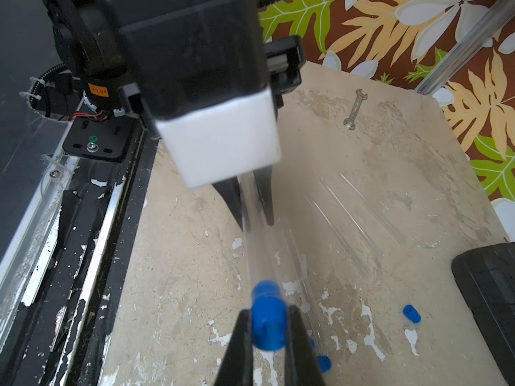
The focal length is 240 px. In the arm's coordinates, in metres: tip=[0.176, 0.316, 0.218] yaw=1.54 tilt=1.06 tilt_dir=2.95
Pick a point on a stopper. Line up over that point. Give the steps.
Stopper: pixel (267, 325)
Spot straight below the gripper: (265, 323)
Offset right in the image ≈ -0.003 m
Offset up in the image ≈ -0.002 m
Image right, in the arm's axes = (cos(yaw), sin(yaw)) = (cos(1.54), sin(1.54)) = (0.031, 1.000)
Image up, in the arm's axes = (-sin(yaw), cos(yaw)) = (-1.000, 0.031)
Move = offset right · image right + offset up · image up = -0.003 · (0.031, 1.000) + (-0.002) · (-1.000, 0.031) = (0.002, -0.003) m
Target = tip + move = (0.176, 0.316) + (0.002, -0.003) = (0.178, 0.313) m
Distance to move = √(0.002² + (-0.003)²) = 0.004 m
Already lined up (within 0.02 m)? 0.004 < 0.02, so yes
